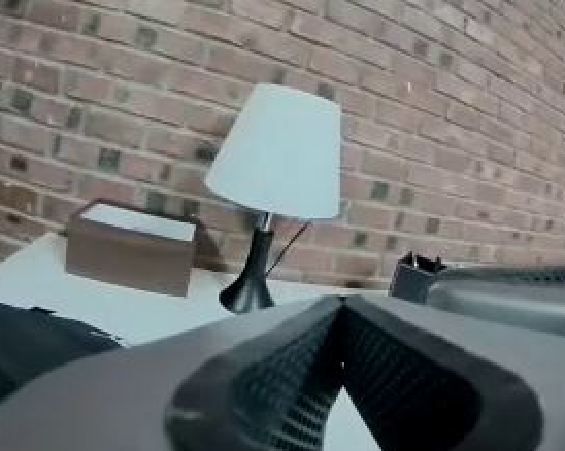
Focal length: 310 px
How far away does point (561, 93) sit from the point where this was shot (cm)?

approximately 71.8 cm

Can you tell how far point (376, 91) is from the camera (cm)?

approximately 60.6 cm

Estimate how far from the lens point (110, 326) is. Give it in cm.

approximately 41.2 cm

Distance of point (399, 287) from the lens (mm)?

approximately 596 mm

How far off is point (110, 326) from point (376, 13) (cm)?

approximately 74.6 cm

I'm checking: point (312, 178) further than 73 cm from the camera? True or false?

false

